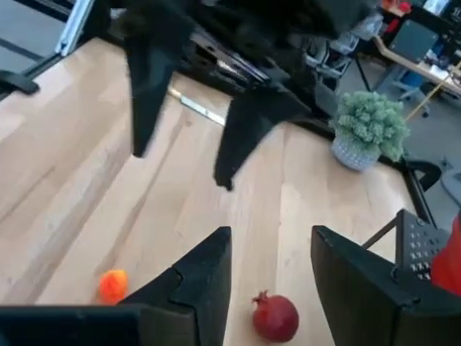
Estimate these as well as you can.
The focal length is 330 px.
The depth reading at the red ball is 33 cm.
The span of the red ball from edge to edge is 5 cm.
